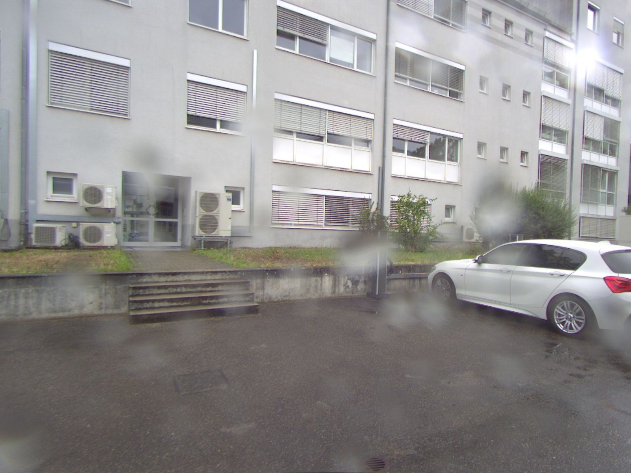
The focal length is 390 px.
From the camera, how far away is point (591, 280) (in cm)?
549

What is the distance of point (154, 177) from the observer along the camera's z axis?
14.6 m

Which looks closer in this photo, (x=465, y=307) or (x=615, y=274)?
(x=615, y=274)

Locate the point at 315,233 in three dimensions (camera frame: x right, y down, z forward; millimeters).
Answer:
(-2, -99, 14431)

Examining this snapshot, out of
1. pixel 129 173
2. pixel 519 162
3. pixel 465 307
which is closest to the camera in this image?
pixel 465 307

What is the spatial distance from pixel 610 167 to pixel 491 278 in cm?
2441

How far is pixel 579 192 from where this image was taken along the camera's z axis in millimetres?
22880

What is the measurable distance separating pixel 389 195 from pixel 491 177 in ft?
21.5

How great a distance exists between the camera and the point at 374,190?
15.6 metres

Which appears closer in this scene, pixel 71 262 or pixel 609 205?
pixel 71 262

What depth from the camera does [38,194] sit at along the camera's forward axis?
10.5 meters

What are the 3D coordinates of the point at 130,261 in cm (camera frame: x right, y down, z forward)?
(-348, 46, 751)

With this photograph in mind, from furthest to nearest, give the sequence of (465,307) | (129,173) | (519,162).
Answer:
1. (519,162)
2. (129,173)
3. (465,307)

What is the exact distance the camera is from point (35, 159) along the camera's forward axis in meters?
10.5

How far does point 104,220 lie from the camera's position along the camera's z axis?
11.2 metres

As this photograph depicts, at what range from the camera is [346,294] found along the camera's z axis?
28.3ft

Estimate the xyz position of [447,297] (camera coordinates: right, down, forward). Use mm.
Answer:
(2751, 1229, 7937)

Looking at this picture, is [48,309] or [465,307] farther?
[465,307]

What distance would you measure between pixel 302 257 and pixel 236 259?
66.9 inches

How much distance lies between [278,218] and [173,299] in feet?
24.6

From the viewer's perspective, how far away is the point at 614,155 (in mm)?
24939

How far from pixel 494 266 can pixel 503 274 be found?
0.22 m

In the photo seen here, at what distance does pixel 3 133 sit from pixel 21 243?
266cm
